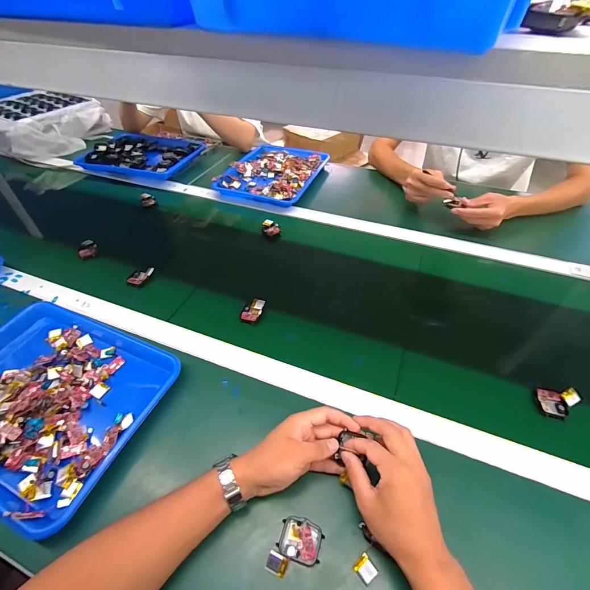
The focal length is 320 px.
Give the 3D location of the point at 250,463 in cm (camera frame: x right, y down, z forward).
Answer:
(-5.0, 19.0, 36.3)

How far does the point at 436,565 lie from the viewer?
295 mm

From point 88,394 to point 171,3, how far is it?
479 mm

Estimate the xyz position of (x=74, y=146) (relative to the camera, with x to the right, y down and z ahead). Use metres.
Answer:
(-0.707, -0.477, 1.033)

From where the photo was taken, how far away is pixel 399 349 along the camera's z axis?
1.723 feet

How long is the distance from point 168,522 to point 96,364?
0.279m

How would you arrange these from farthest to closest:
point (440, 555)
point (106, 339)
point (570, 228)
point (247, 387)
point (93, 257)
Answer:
point (570, 228), point (93, 257), point (106, 339), point (247, 387), point (440, 555)

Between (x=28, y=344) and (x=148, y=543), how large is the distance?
438 millimetres

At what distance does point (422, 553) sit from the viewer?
0.299 metres

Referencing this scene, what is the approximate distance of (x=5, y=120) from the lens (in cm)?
91.4

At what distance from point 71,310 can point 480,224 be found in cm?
84.4

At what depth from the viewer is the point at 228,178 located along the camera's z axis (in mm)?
876

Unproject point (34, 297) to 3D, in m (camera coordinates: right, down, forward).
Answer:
(-0.485, 0.005, 0.600)

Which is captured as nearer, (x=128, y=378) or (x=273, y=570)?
(x=273, y=570)

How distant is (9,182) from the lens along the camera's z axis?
1160mm

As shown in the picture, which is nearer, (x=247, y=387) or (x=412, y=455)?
(x=412, y=455)

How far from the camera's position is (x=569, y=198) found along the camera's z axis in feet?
2.460

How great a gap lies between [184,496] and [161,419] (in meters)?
0.129

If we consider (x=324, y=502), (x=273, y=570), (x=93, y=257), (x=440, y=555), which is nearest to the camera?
(x=440, y=555)

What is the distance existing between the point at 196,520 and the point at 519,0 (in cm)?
47.4

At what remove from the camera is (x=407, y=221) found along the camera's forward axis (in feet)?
2.722

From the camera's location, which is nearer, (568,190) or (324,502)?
(324,502)

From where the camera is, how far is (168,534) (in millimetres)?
322
